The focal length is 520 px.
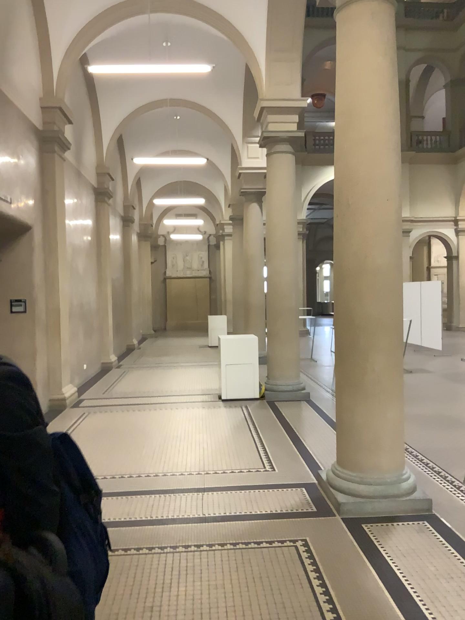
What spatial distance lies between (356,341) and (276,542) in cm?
159

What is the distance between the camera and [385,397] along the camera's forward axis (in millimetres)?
4020

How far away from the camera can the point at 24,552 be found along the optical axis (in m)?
0.92

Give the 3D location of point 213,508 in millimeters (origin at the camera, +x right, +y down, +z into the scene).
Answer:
(-142, 1583, 3996)

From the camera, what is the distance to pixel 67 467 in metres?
1.33

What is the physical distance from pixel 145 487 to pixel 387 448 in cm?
205

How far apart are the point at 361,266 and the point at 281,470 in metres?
2.03

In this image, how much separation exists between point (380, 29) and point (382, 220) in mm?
1458

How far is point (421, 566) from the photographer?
3.13m

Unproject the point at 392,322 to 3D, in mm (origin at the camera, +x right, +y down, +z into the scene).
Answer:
(1238, 146, 3992)

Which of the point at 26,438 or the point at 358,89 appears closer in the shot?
the point at 26,438

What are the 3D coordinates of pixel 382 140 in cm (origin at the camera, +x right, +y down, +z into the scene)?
(117, -126, 400)

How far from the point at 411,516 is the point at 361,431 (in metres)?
0.69

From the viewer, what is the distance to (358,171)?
13.1 ft

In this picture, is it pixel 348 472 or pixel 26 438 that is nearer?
pixel 26 438

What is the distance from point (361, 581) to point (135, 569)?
4.37 ft

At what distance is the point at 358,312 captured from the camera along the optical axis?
13.3 ft

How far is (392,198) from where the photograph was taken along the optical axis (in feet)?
13.1

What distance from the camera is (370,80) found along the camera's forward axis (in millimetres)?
3973

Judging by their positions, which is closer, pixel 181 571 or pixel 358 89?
pixel 181 571

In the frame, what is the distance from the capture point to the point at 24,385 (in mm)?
1301

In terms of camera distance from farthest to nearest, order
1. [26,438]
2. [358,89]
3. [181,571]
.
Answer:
[358,89]
[181,571]
[26,438]

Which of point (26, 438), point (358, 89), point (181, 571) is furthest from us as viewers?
point (358, 89)
